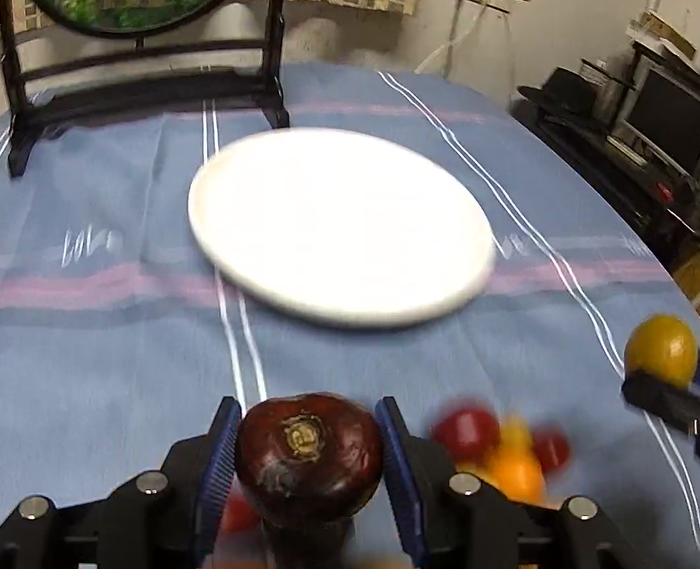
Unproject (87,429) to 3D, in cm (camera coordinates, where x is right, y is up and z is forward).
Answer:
(-15.1, -8.4, 18.9)

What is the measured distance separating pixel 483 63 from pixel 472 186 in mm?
1041

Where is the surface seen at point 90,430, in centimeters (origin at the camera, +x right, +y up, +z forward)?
(-14.9, -8.4, 18.9)

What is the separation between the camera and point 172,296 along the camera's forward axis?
0.847ft

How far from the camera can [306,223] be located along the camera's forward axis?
13.63 inches

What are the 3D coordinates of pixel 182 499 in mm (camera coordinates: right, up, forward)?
(-34, -44, 70)

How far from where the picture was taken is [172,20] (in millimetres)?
378

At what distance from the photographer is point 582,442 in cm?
24.3

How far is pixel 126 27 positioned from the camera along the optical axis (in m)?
0.36

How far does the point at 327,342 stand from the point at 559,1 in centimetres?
154.1

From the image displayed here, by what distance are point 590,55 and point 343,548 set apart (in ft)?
5.78

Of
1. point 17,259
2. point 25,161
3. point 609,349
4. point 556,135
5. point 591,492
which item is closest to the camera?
point 591,492

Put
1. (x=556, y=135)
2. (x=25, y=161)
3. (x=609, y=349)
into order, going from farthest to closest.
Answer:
(x=556, y=135) → (x=25, y=161) → (x=609, y=349)

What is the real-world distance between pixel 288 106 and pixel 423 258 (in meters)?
0.32

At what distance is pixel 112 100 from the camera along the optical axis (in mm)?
412

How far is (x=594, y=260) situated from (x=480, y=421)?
0.951ft

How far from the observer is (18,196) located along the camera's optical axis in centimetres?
31.7

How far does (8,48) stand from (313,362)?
500 millimetres

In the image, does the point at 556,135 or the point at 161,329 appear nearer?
the point at 161,329

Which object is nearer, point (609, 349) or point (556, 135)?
point (609, 349)

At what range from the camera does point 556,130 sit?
3.895ft

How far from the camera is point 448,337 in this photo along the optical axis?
29.0cm

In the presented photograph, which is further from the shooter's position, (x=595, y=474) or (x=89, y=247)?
(x=89, y=247)
